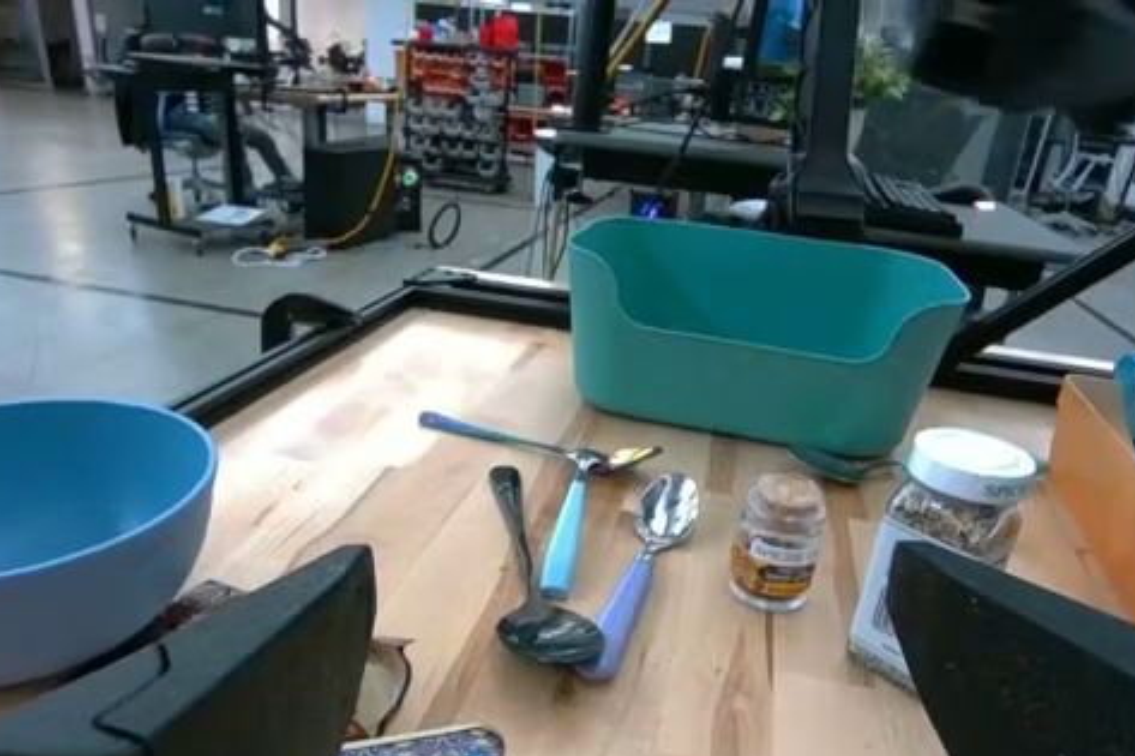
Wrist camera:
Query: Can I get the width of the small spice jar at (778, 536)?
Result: about 4 cm
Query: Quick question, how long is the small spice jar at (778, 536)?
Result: about 6 cm
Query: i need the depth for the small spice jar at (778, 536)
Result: about 36 cm
